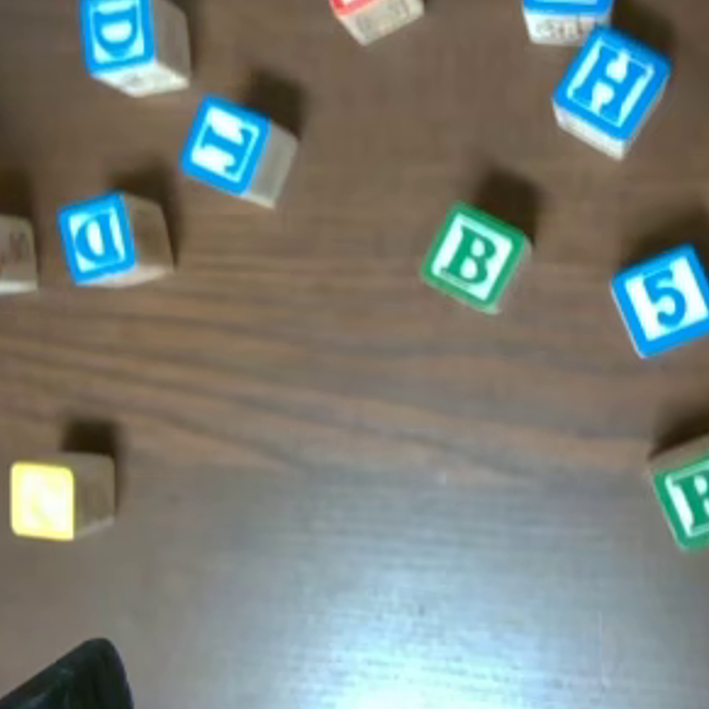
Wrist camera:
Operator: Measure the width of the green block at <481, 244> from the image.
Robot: approximately 31 millimeters
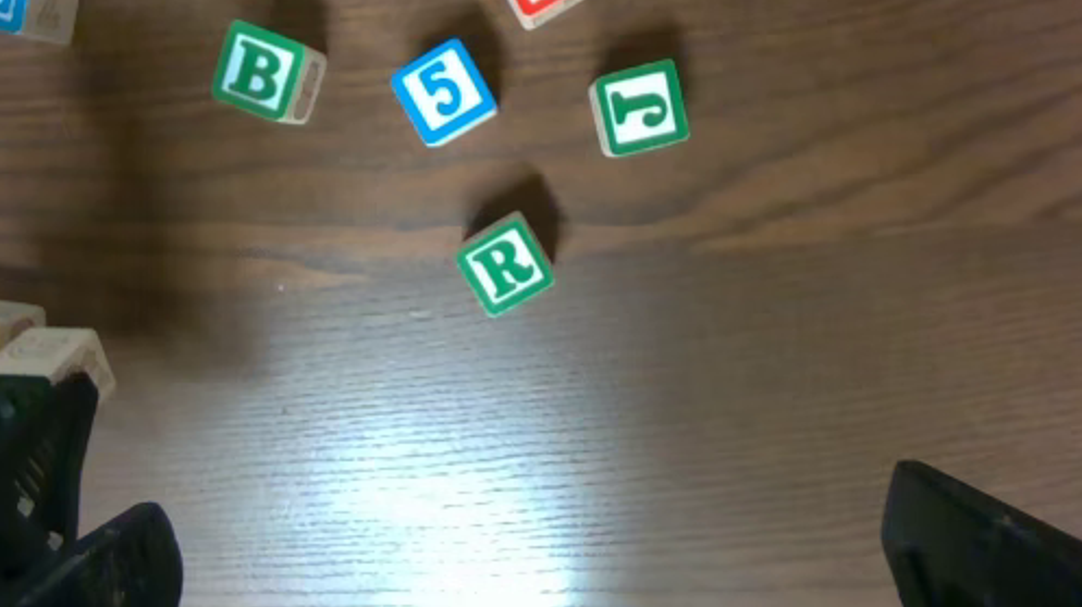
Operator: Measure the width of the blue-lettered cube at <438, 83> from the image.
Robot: approximately 32 millimeters
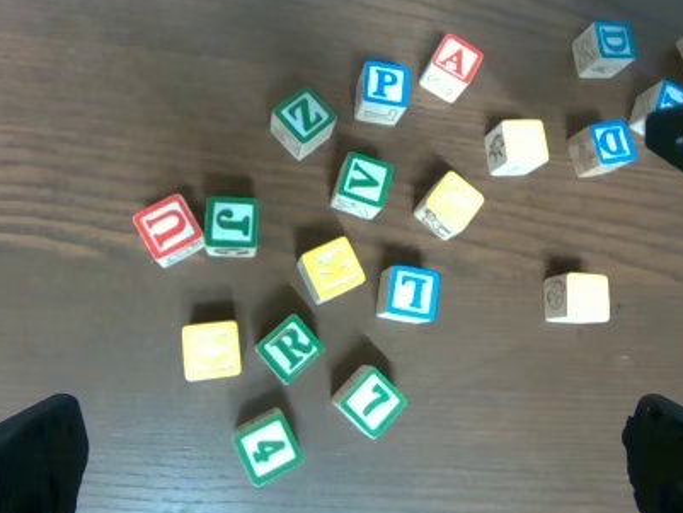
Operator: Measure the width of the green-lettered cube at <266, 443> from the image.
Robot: approximately 30 millimeters
